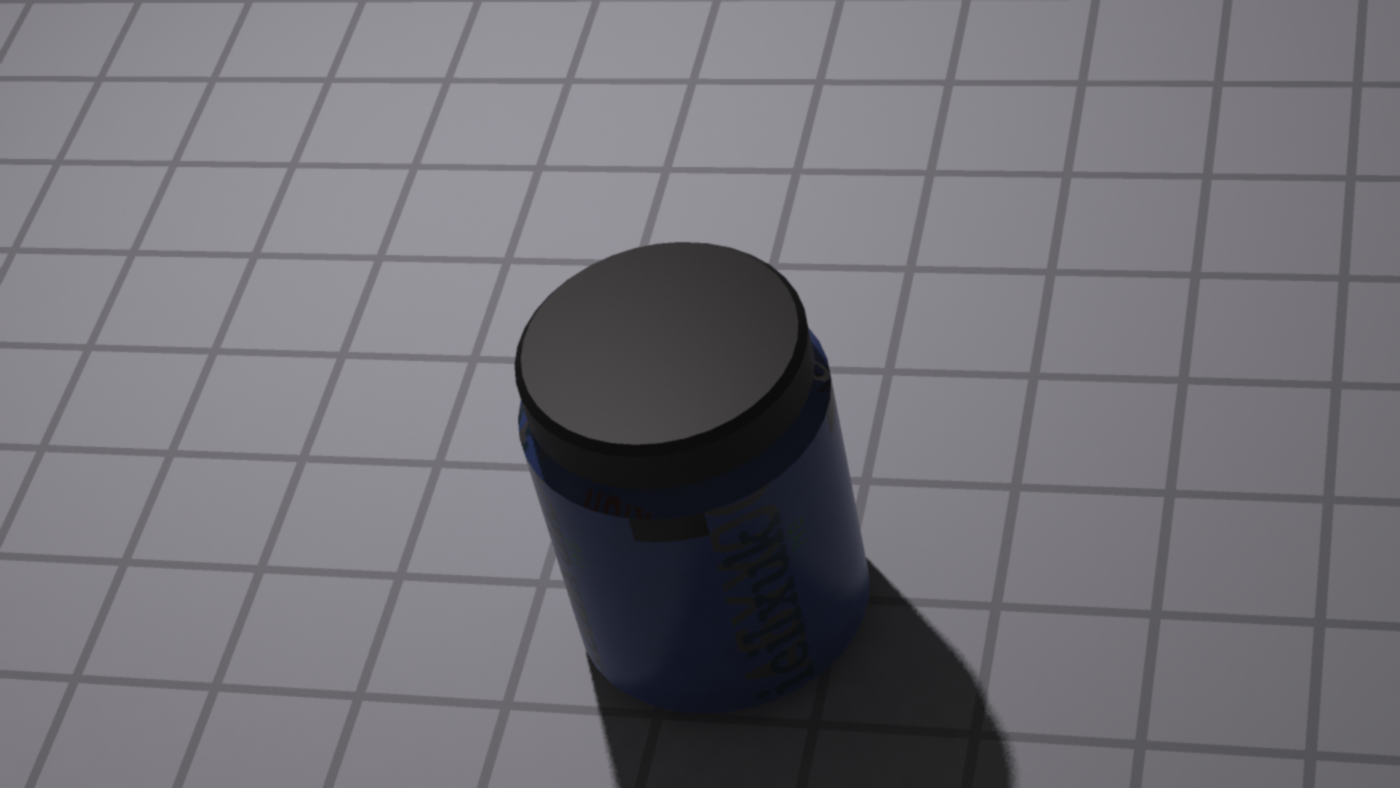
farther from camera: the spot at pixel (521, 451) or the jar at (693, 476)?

spot at pixel (521, 451)

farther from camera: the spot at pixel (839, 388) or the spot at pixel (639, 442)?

spot at pixel (839, 388)

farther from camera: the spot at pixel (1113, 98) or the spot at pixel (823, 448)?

spot at pixel (1113, 98)

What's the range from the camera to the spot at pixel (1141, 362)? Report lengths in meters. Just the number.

0.772

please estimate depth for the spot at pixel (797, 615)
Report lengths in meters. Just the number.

0.691

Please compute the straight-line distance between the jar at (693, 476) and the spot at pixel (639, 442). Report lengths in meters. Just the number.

0.015

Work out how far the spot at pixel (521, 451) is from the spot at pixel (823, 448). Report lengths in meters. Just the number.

0.140

